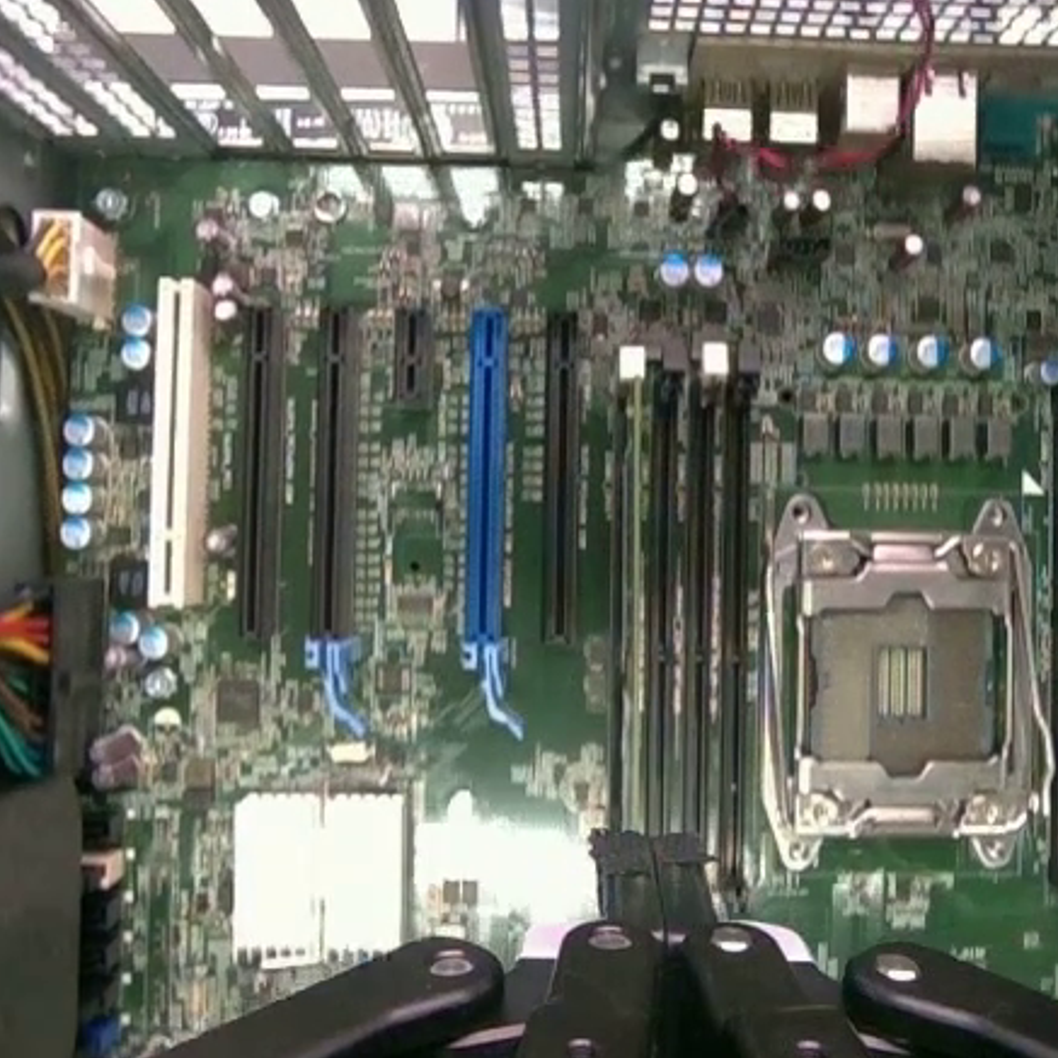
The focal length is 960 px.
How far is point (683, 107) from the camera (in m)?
0.262
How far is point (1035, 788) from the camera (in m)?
0.266
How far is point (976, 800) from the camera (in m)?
0.264
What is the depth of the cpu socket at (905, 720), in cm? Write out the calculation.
True size ≈ 8.4 cm
Edge pixels: (903, 532), (907, 835)
Size in the image = √((907 − 903)² + (835 − 532)²) = 303 px
Depth = focal length × true size ÷ size in the image = 960 × 8.4 ÷ 303 = 26.6 cm
